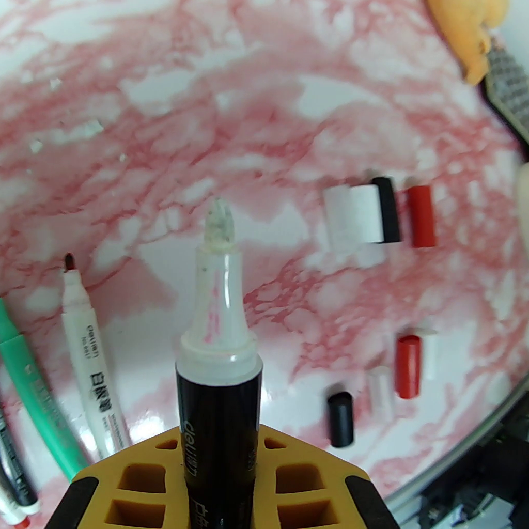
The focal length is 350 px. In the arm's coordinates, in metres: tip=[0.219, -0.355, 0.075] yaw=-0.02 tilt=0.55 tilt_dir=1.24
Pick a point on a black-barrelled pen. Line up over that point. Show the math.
Black-barrelled pen: at (215, 361)
Spot straight below the gripper: (201, 426)
Error right in the picture ~ -0.006 m, ignoring height (the point only appears right of the landing spot because of the viewpoint)
Error up in the picture ~ 0.029 m
Picture right, in the arm's axes = (cos(yaw), sin(yaw)) = (cos(-0.02), sin(-0.02)) = (1.000, -0.020)
Picture up, in the arm's axes = (-sin(yaw), cos(yaw)) = (0.020, 1.000)
Move = error right * picture right + error up * picture up = -0.006 * (1.000, -0.020) + 0.029 * (0.020, 1.000) = (-0.005, 0.029) m
Goal = tip + move = (0.219, -0.355) + (-0.005, 0.029) = (0.214, -0.326) m
Length of the move = sqrt((-0.005)**2 + 0.029**2) = 0.029 m
Lined up before moving (within 0.02 m)? 0.029 >= 0.02, so no
